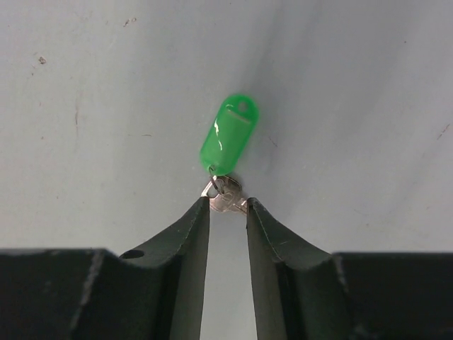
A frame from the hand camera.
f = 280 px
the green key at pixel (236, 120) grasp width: 2 centimetres
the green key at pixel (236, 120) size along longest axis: 5 centimetres
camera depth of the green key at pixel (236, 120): 16 centimetres
